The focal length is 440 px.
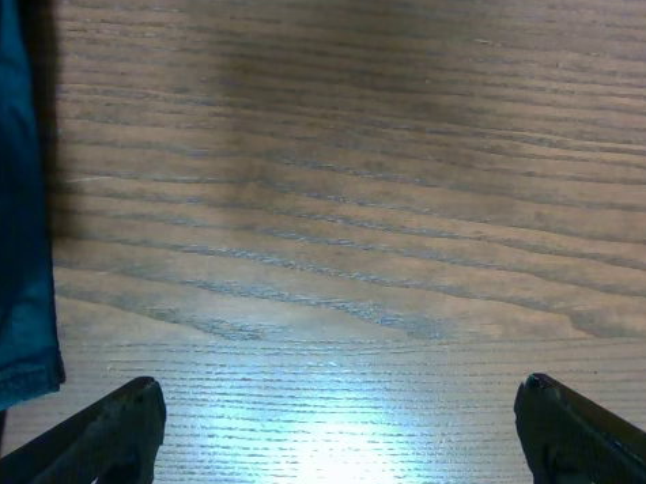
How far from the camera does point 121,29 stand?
0.622 feet

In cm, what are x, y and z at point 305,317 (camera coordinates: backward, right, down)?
(-20.2, -0.8, 3.4)

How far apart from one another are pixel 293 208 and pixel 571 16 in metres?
0.155

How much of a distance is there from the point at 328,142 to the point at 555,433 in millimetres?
148

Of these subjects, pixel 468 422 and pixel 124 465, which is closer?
pixel 124 465

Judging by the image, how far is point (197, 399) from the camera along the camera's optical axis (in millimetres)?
203

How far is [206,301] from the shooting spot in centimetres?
19.9

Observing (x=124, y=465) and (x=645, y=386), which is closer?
(x=124, y=465)

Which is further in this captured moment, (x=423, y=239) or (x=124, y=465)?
(x=423, y=239)

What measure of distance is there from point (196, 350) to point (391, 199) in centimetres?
11.1

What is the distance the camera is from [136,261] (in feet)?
0.646

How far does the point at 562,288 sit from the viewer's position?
205mm

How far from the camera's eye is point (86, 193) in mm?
194

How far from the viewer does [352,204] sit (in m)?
0.199

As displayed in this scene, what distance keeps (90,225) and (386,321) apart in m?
0.138

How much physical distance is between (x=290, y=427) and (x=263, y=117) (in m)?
0.141

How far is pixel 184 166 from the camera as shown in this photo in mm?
195

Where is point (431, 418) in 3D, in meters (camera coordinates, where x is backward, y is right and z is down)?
(-0.208, 0.052, 0.084)

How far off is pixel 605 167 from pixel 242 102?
17.1 centimetres

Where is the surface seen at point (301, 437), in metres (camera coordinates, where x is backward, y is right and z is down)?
(-0.206, -0.010, 0.091)

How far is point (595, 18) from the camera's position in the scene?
0.197 m
